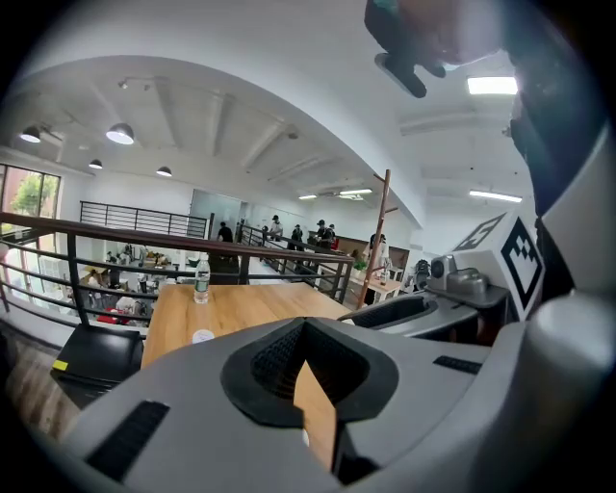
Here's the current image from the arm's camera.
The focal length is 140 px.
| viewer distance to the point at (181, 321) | 1.3 feet |
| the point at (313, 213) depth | 22.3 feet |
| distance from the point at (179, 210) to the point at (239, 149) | 10.8 feet |
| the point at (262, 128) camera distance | 9.9 feet |
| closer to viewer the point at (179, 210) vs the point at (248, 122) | The point at (248, 122) |
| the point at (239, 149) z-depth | 13.5 feet |
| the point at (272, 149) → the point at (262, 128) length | 2.4 feet |
